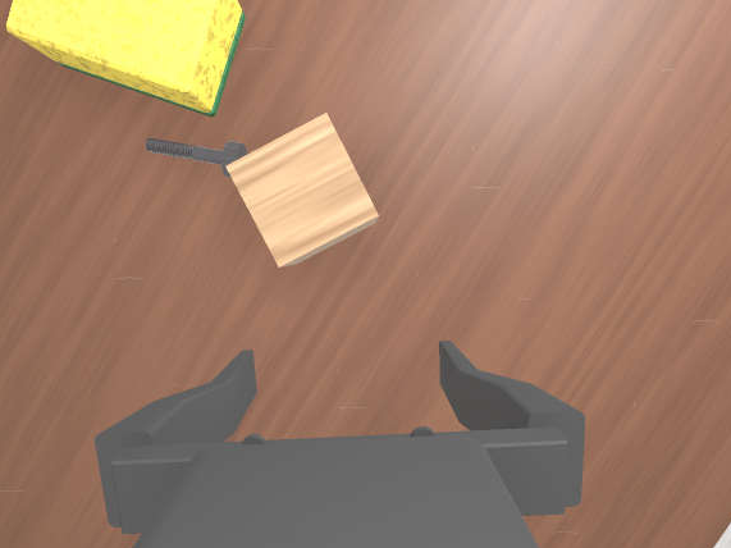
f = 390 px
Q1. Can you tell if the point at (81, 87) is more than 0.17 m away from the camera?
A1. Yes.

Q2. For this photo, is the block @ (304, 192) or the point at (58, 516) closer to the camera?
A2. The block @ (304, 192).

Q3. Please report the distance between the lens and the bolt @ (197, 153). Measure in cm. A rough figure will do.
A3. 21 cm.

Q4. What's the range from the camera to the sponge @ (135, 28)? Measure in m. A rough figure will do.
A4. 0.19 m.

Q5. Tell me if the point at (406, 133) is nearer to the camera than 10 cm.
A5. No.

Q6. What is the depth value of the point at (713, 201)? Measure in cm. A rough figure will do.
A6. 23 cm.

